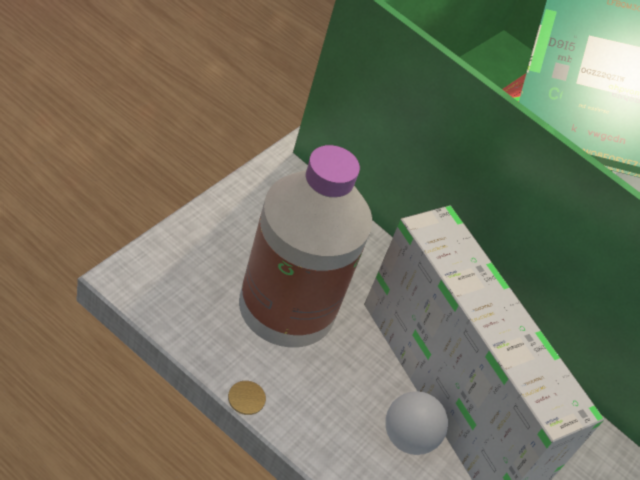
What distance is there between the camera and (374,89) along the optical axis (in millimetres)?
683

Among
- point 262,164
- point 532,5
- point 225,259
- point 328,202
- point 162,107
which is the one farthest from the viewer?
point 162,107

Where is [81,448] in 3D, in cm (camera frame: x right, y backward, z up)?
(-36.9, -150.7, -32.3)

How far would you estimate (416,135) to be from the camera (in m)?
0.68

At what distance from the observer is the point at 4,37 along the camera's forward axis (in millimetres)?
2053

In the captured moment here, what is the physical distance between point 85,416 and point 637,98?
3.643 feet

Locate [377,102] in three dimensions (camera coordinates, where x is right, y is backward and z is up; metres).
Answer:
(0.041, -0.687, 0.097)

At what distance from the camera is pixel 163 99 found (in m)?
2.04

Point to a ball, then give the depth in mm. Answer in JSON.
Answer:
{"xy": [416, 423], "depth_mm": 601}

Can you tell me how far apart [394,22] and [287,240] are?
0.553ft

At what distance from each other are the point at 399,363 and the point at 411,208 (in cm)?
11.7

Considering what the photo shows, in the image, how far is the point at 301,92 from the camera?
2148mm

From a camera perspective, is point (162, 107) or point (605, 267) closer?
point (605, 267)

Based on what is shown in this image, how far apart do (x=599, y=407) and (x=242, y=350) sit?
0.25 meters

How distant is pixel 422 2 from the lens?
0.76m

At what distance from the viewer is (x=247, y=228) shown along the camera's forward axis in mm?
719

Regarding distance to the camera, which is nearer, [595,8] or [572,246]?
[572,246]

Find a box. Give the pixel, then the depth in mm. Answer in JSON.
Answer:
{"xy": [477, 353], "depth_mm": 586}

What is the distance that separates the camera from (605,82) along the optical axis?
2.268 ft
